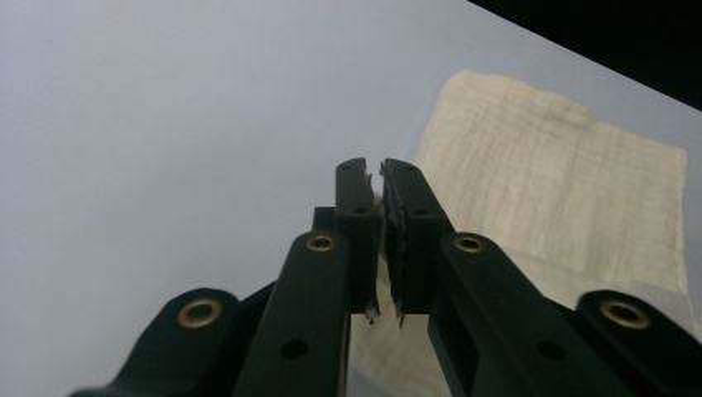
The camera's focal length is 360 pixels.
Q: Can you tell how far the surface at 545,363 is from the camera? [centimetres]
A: The surface at 545,363 sits about 4.9cm away.
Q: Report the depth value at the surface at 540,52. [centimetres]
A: 28.1cm or so.
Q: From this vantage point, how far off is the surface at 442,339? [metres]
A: Its depth is about 0.078m.
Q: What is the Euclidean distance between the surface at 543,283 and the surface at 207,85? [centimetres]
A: About 21.3cm apart.
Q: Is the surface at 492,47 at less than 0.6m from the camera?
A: Yes
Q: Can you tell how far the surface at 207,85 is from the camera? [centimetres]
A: Roughly 21.5cm.
